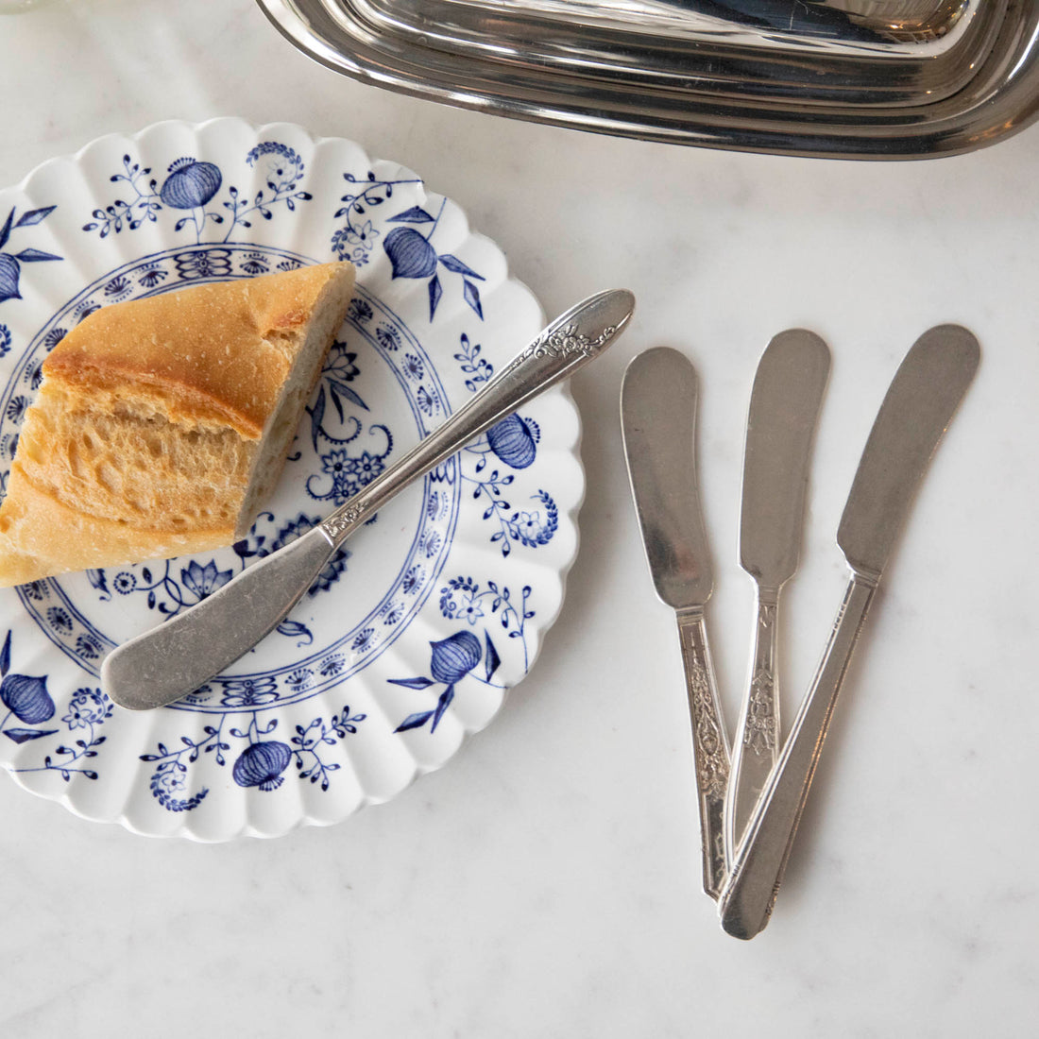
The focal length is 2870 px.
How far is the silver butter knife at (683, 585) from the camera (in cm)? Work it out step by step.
Opposite edges: (659, 345), (704, 891)
True size across the line of sight ≈ 13.6 cm
Apparent size = √((704 - 659)² + (891 - 345)²) = 548 px
Distance from the camera = focal length · true size / apparent size = 2870 · 13.6 / 548 = 71.2 cm
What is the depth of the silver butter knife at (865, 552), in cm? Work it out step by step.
Opposite edges: (954, 324), (723, 929)
True size across the line of sight ≈ 16.1 cm
Apparent size = √((954 - 723)² + (929 - 324)²) = 648 px
Distance from the camera = focal length · true size / apparent size = 2870 · 16.1 / 648 = 71.3 cm
